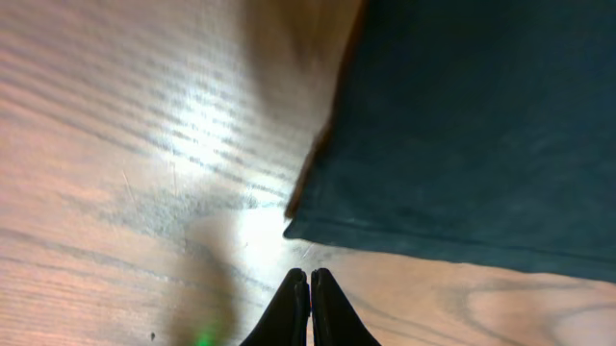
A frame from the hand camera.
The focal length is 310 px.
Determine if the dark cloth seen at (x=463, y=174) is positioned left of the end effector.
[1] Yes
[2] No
[2] No

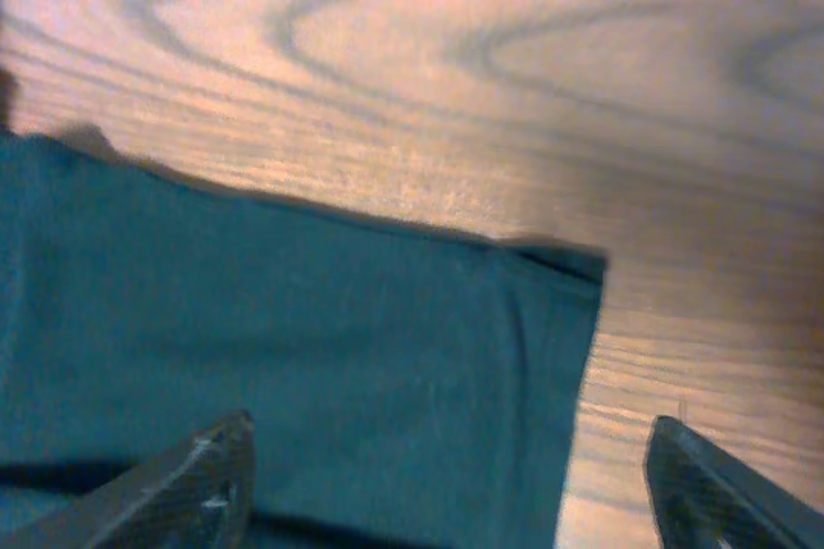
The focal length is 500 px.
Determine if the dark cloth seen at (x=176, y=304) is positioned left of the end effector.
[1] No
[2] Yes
[2] Yes

